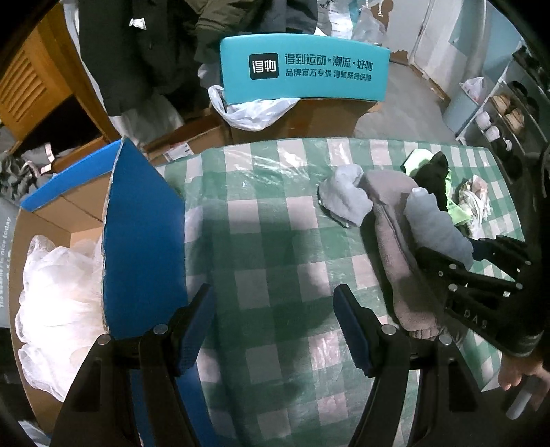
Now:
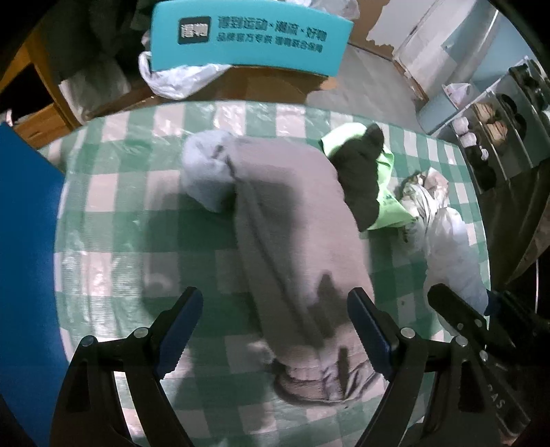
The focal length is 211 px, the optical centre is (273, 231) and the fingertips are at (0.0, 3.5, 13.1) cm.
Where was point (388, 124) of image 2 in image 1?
[440, 144]
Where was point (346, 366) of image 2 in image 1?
[452, 322]
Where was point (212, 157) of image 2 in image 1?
[356, 186]
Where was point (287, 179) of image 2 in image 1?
[410, 200]
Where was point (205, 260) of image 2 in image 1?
[345, 265]
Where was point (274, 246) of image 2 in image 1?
[408, 249]
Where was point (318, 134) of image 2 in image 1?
[399, 161]
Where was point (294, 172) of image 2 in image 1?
[412, 195]
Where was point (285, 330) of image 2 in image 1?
[417, 305]
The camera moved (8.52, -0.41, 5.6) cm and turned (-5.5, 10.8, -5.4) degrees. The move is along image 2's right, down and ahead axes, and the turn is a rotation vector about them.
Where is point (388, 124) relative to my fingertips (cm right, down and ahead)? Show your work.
Same point in image 1: (440, 144)
Lens distortion: too large to triangulate
Estimated depth ≈ 21.7 cm
Right of the camera ≈ 14.8 cm
Down from the camera ≈ -13.8 cm
Offset = (right, down, depth) − fingertips = (14.8, -13.8, 21.7) − (0.0, 3.5, 13.1) = (14.8, -17.3, 8.6) cm
Is that point where the fingertips would close? no
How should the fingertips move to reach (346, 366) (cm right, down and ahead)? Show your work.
Same point in image 1: (452, 322)
Lens distortion: too large to triangulate
Estimated depth ≈ 11.2 cm
Right of the camera ≈ 4.8 cm
Down from the camera ≈ 8.8 cm
Offset = (right, down, depth) − fingertips = (4.8, 8.8, 11.2) − (0.0, 3.5, 13.1) = (4.8, 5.3, -1.9) cm
Is that point where the fingertips would close? no
